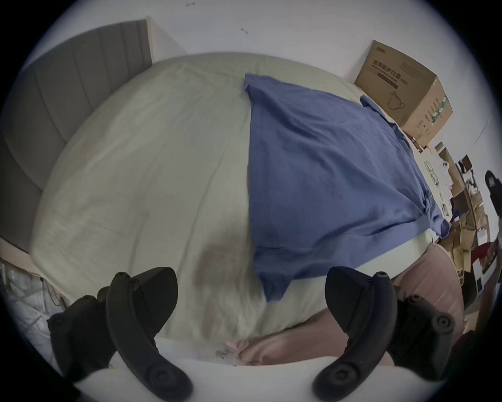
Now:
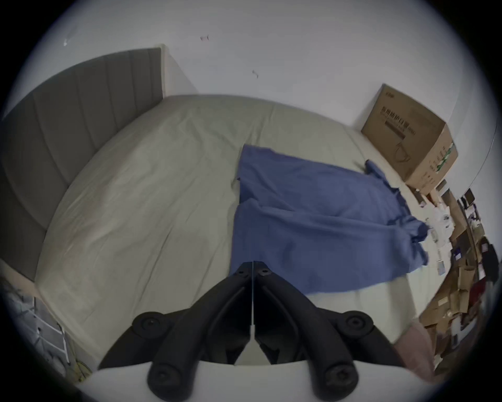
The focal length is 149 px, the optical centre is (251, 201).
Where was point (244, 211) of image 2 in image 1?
[256, 110]
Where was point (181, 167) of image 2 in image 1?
[188, 91]
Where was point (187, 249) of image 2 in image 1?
[203, 138]
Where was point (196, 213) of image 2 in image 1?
[209, 114]
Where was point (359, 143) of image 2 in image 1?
[353, 89]
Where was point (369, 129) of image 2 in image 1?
[362, 80]
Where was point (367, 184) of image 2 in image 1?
[365, 113]
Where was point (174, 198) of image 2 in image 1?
[184, 109]
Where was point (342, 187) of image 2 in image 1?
[343, 109]
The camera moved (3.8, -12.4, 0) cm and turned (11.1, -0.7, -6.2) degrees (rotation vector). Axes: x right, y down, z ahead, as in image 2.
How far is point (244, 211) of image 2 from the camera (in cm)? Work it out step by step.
Match in image 1: (256, 110)
Lens distortion: too large to triangulate
Estimated depth ≈ 25.0 cm
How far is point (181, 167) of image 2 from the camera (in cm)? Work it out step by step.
Match in image 1: (188, 91)
Lens distortion: too large to triangulate
Estimated depth ≈ 28.4 cm
